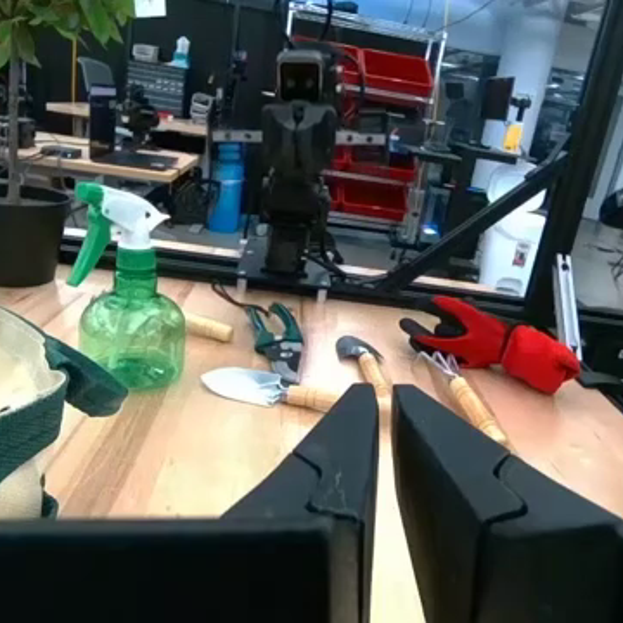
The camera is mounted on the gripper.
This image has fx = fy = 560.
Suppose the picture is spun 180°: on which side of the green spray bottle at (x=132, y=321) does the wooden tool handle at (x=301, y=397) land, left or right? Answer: Left.
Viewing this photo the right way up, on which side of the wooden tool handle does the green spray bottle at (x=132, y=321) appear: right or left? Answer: Left.
